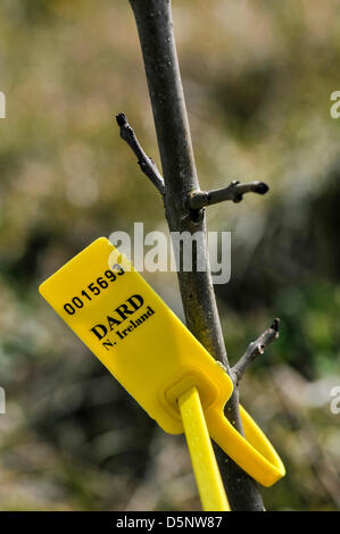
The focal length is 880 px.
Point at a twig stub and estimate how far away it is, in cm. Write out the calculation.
Pixel: (255, 350)
Opposite edges: (233, 377), (279, 319)
Size in the image = sqrt((279 - 233)**2 + (377 - 319)**2) = 74 px
Actual size ~ 2.1 cm
Depth = focal length * actual size / size in the image = 880 * 2.1 / 74 = 25.0 cm
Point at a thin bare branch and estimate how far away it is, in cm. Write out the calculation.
Pixel: (140, 153)
Opposite edges: (116, 115), (164, 193)
Size in the image = sqrt((164 - 116)**2 + (193 - 115)**2) = 92 px
Actual size ~ 2.5 cm
Depth = focal length * actual size / size in the image = 880 * 2.5 / 92 = 23.9 cm
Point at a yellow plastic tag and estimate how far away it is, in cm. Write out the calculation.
Pixel: (151, 351)
Opposite edges: (67, 263), (276, 478)
Size in the image = sqrt((276 - 67)**2 + (478 - 263)**2) = 300 px
Actual size ~ 7.7 cm
Depth = focal length * actual size / size in the image = 880 * 7.7 / 300 = 22.6 cm
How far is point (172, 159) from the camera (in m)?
0.229
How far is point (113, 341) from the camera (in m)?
0.226
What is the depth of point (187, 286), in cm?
23.6
